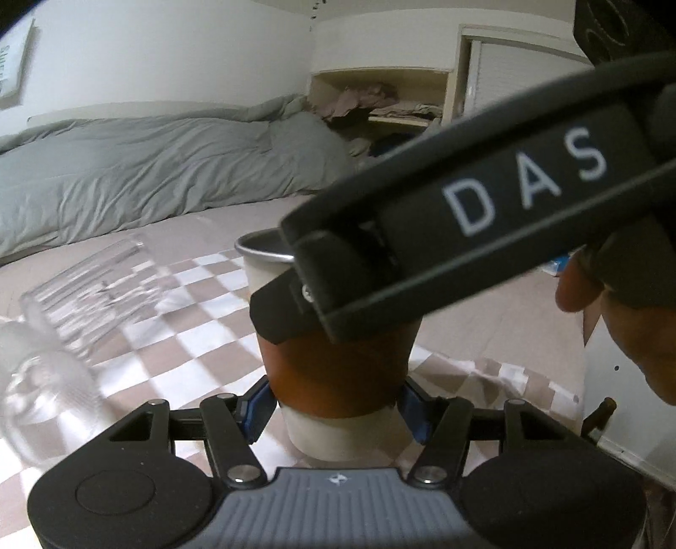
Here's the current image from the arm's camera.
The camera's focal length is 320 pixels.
Query: Checking: how far is the surface at (416,349) from my camera right now (cm)? Answer in JSON.
Result: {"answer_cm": 26.7}
Query: what's the real distance the surface at (538,362) to the surface at (431,387)
(in cm) Answer in JSON.
Result: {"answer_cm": 24.4}
Query: which is deeper the surface at (538,362) or the surface at (315,138)
Answer in JSON.
Result: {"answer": "surface at (315,138)"}
Query: If you measured from the camera, would the surface at (154,301) or the surface at (431,387) be closer? Answer in JSON.
Result: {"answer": "surface at (431,387)"}
